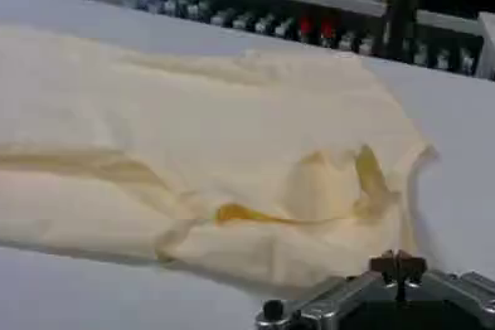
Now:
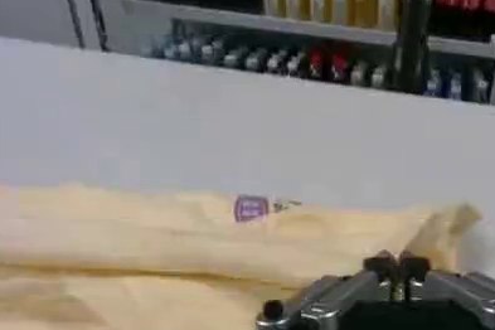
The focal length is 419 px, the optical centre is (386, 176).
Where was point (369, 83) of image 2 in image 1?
[358, 52]
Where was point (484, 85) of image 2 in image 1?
[469, 61]
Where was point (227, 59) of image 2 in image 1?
[213, 20]
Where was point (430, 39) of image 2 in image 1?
[419, 13]
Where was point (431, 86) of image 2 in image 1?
[418, 60]
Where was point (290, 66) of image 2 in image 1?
[277, 30]
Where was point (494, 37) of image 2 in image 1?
[482, 14]
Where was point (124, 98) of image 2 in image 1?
[115, 48]
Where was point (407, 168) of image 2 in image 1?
[391, 129]
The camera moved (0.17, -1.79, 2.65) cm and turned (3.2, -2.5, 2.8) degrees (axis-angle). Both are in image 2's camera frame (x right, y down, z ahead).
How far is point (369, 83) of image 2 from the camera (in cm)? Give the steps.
In image 1: (358, 52)
Lens distortion: small
With the camera's turn undone = (358, 52) rotated by (-3.2, 2.5, -2.8) degrees = (371, 78)
Disparity in y = 78 - 83 = -5 px, too small to triangulate
Estimated depth ≈ 141.1 cm
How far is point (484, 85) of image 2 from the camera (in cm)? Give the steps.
In image 1: (469, 61)
Lens distortion: small
With the camera's turn undone = (469, 61) rotated by (-3.2, 2.5, -2.8) degrees = (482, 81)
Disparity in y = 81 - 85 = -4 px, too small to triangulate
Estimated depth ≈ 136.5 cm
